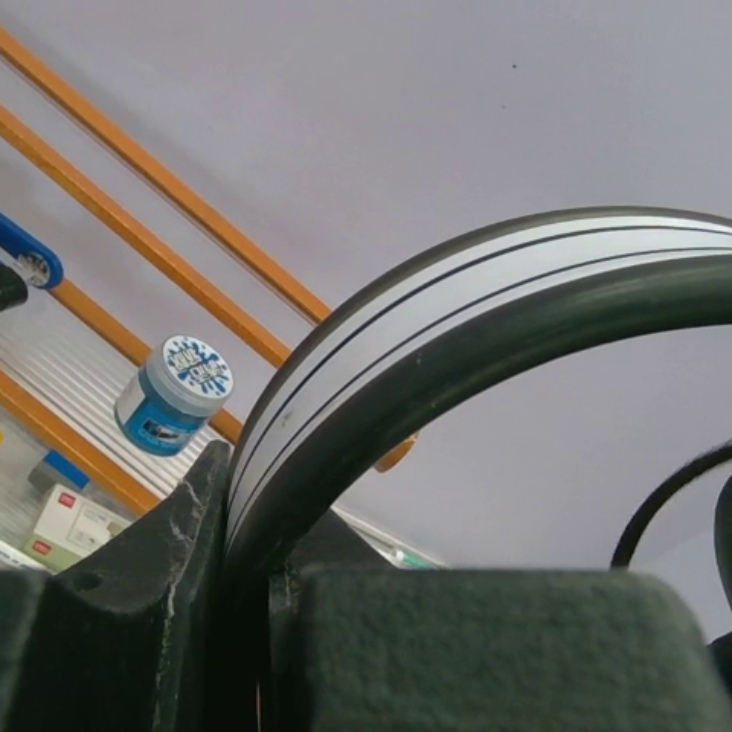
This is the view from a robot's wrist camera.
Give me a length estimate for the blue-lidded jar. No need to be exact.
9 centimeters
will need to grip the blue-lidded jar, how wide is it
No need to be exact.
6 centimeters
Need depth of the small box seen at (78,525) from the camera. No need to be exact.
53 centimeters
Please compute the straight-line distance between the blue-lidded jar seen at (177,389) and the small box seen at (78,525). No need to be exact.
16 centimeters
